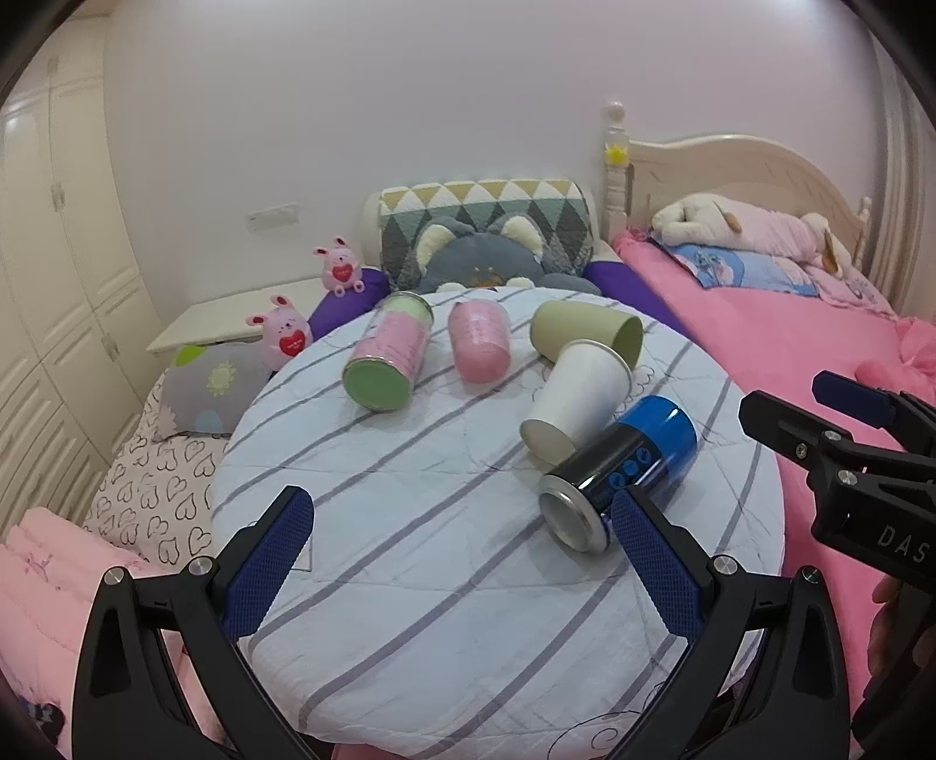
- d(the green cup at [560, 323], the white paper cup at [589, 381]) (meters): 0.096
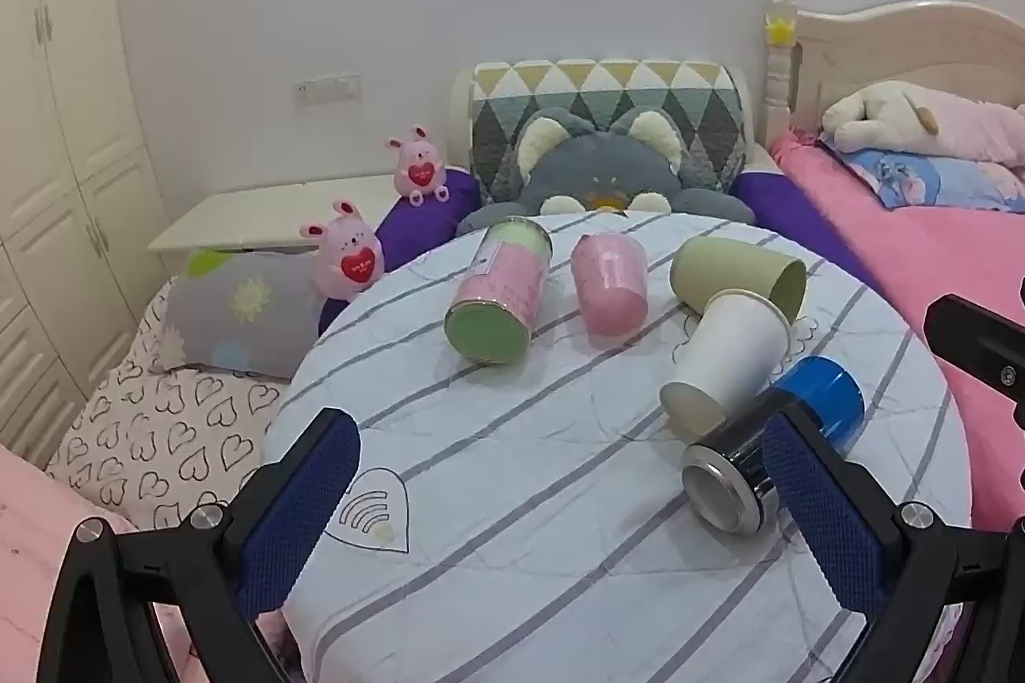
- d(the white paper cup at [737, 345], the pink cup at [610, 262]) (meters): 0.133
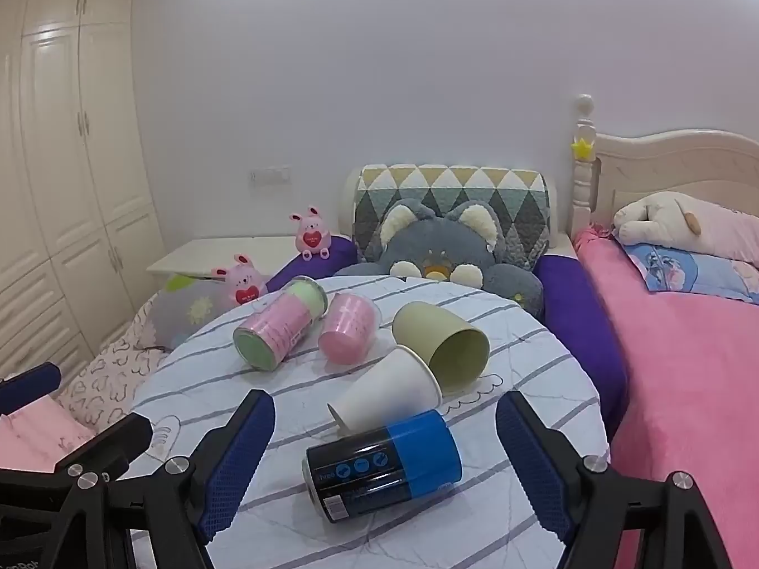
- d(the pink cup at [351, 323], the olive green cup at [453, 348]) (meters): 0.117
